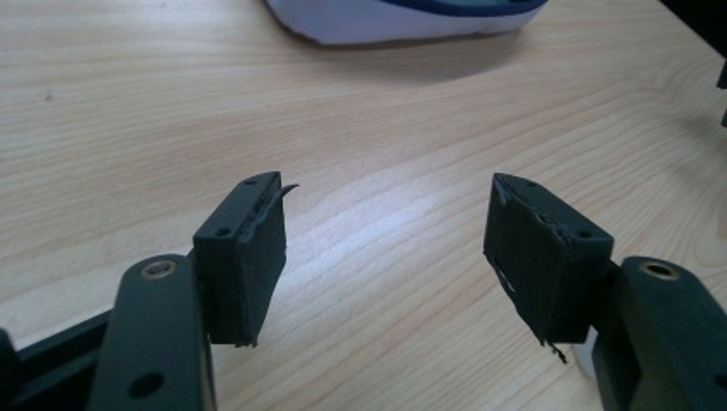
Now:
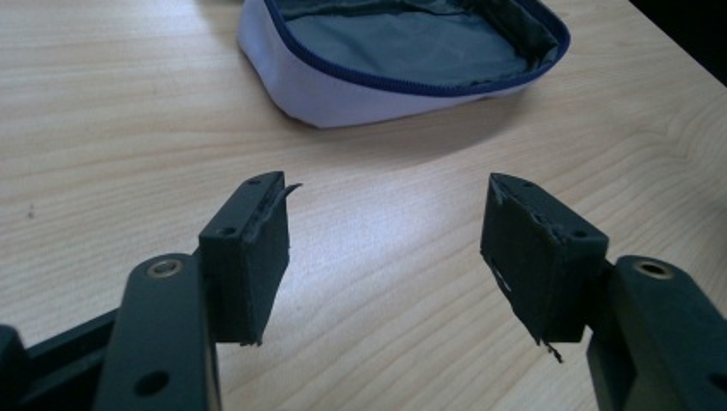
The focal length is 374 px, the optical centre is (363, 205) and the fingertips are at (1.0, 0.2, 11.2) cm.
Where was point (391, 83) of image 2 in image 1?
out of view
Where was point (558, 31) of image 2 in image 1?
out of view
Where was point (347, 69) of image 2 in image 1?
out of view
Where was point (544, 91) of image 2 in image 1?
[537, 37]
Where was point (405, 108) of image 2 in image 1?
[407, 27]
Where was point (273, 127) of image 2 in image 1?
[277, 44]
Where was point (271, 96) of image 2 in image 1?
[275, 14]
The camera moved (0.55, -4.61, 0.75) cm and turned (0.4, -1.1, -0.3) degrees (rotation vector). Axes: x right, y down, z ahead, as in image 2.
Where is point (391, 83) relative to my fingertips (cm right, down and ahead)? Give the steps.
In image 1: out of view, so can't triangulate
Estimated depth: about 17.9 cm
Right of the camera = (x - centre x) * depth / focal length = (391 - 363) * 17.9 / 374 = 1.3 cm
Down from the camera = (y - centre y) * depth / focal length = (83 - 205) * 17.9 / 374 = -5.8 cm
From the fingertips = (right, down, depth) - fingertips = (1.3, -5.8, 17.9) - (1.0, 0.2, 11.2) = (0.3, -6.0, 6.7) cm
Between the fingers? no
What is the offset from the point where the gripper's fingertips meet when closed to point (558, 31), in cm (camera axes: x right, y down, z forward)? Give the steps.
In image 1: out of view, so can't triangulate
Estimated depth: about 26.5 cm
Right of the camera: about 13.9 cm
Down from the camera: about -12.5 cm
From the fingertips = (right, down, depth) - fingertips = (13.9, -12.5, 26.5) - (1.0, 0.2, 11.2) = (12.9, -12.7, 15.3) cm
Between the fingers? no
